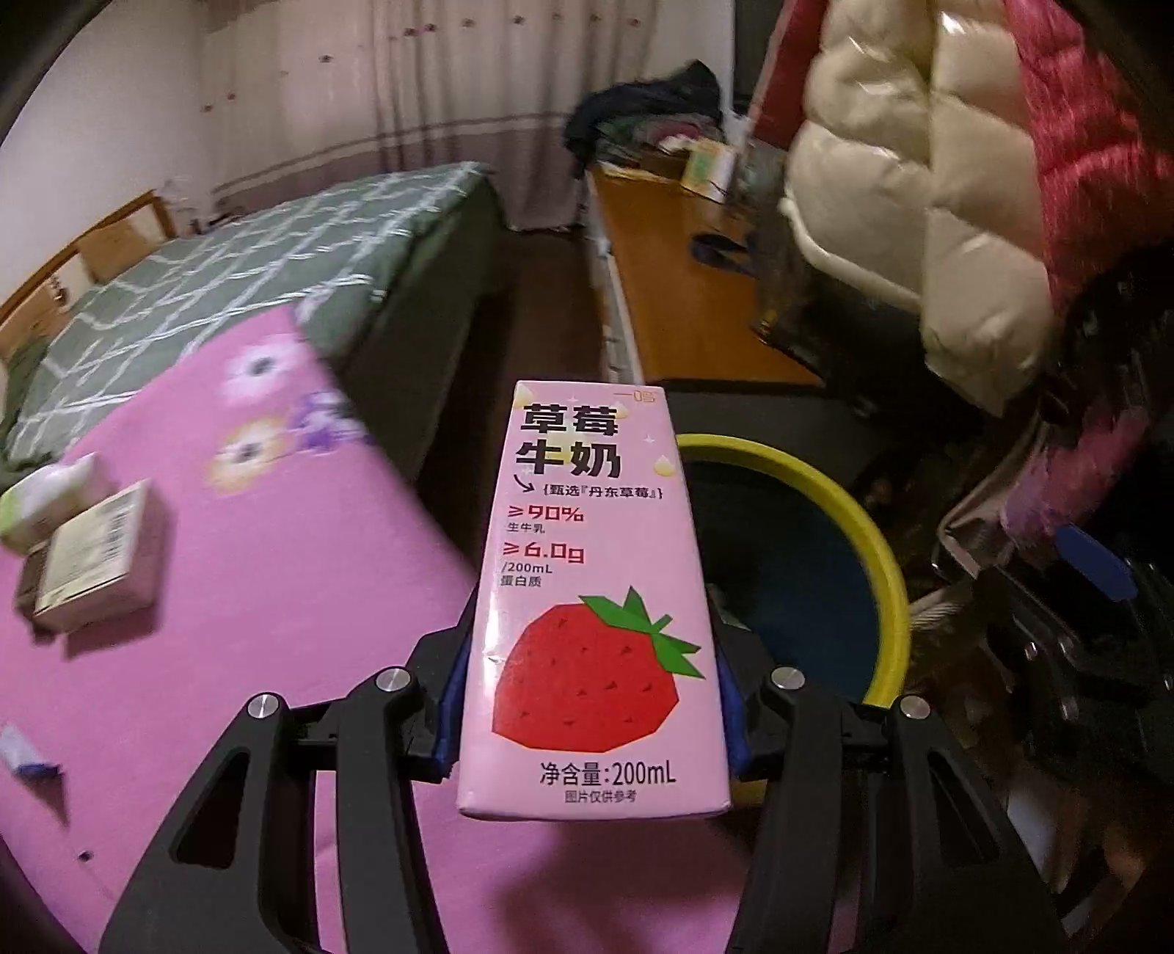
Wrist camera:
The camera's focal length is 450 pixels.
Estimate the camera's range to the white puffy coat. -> about 209 mm
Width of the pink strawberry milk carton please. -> about 48 mm
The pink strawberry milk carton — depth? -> about 74 mm
